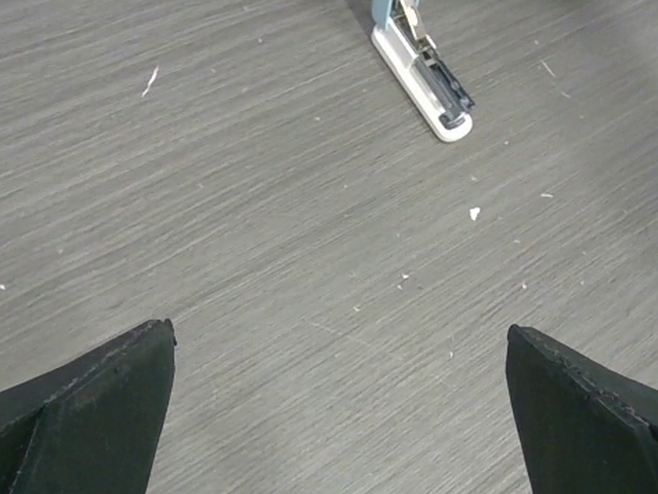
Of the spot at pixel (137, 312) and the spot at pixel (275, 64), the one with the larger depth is the spot at pixel (275, 64).
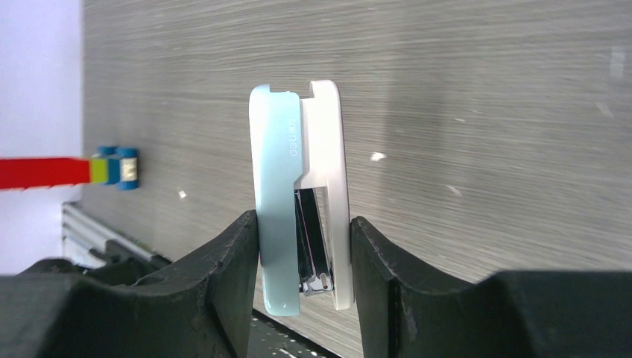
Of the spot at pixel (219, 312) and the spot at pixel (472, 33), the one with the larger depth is the spot at pixel (472, 33).
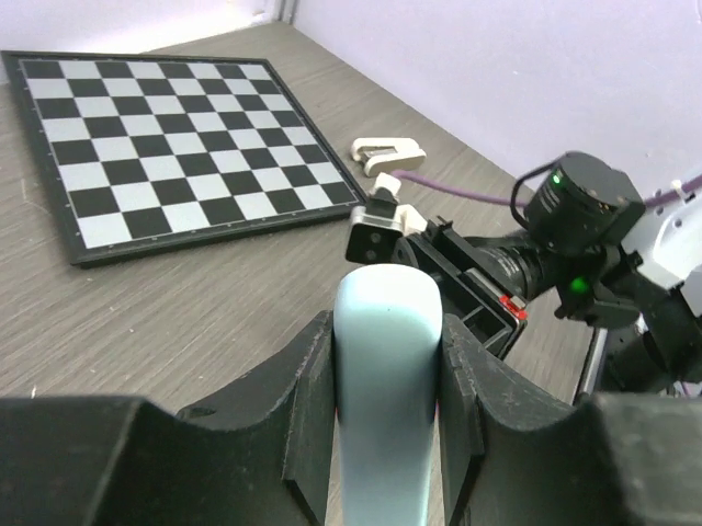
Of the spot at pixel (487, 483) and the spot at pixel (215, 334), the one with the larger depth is the spot at pixel (215, 334).
